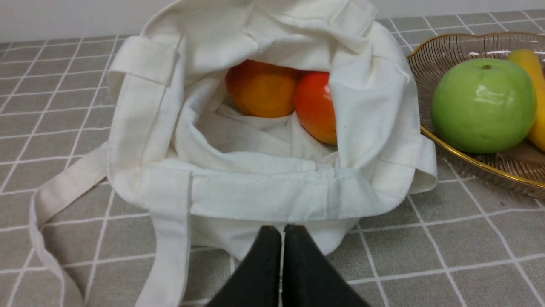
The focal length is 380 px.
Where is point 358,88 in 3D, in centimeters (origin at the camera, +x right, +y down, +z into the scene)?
(5.4, -4.5, 24.8)

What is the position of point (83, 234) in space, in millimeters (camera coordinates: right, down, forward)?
(-138, 55, 280)

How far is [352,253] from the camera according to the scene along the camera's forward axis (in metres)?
0.265

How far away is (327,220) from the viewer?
21.2 centimetres

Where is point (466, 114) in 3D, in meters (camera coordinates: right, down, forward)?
(0.148, -0.034, 0.298)

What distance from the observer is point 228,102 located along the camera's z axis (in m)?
0.356

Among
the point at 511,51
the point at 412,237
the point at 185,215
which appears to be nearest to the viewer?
the point at 185,215

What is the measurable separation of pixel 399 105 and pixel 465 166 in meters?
0.116

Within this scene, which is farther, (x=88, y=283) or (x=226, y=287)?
(x=88, y=283)

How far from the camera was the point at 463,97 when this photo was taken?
300 millimetres

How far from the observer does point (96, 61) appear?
47.2 centimetres

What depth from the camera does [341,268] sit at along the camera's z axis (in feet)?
0.841

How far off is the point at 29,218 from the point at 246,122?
18.1 cm

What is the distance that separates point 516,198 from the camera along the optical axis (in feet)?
0.980

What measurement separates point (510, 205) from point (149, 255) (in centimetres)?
26.9

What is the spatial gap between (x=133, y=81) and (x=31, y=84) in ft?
0.928

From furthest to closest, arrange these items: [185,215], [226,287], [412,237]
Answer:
[412,237] > [185,215] > [226,287]

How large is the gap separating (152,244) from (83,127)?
0.558 ft

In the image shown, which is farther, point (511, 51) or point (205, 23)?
point (511, 51)

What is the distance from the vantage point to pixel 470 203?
29.6 cm

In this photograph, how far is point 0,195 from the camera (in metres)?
0.310

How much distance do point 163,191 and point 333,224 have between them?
9.7cm

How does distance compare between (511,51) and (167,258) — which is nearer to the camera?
(167,258)
